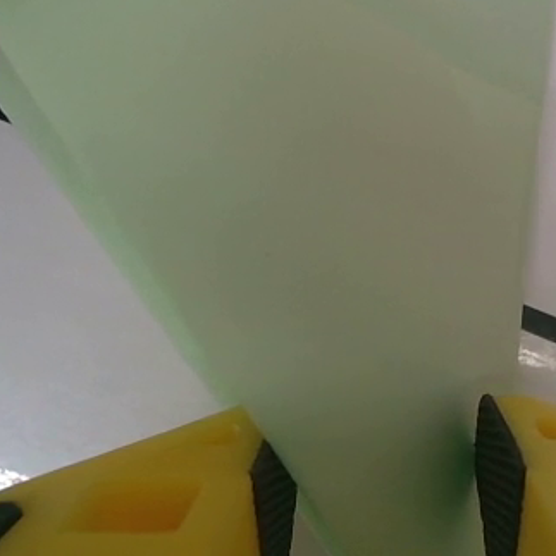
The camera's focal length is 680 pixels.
- Tell me the sideways distance I'd have to cover to line up with the paper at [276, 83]. (Unit: centimetres) Roughly is fine.
- Left by 2cm.
- How far ahead of your fingertips is the paper, counting only the way the gripper faces? (Unit: centimetres) Roughly is fine.
- About 4cm.
